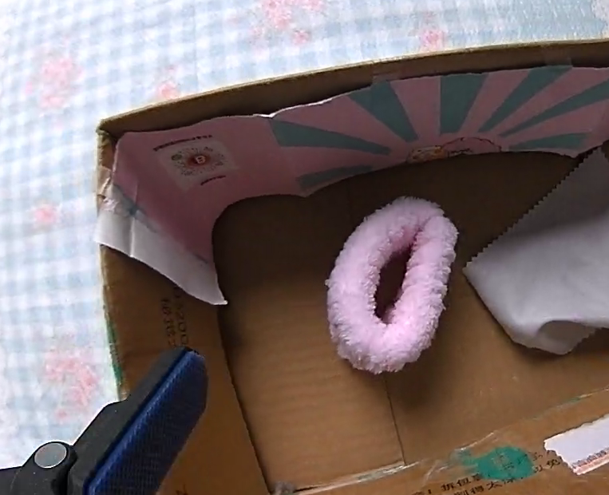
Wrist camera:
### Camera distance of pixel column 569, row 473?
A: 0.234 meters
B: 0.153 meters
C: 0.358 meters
B

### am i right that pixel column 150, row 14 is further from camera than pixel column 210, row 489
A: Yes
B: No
A

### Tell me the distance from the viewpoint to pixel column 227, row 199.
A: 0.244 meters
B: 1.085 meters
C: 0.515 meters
A

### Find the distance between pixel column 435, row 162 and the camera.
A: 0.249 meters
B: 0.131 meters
A

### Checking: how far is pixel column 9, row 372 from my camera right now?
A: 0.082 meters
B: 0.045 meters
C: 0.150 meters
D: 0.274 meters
D

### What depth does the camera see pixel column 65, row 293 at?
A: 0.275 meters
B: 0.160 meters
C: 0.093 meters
A

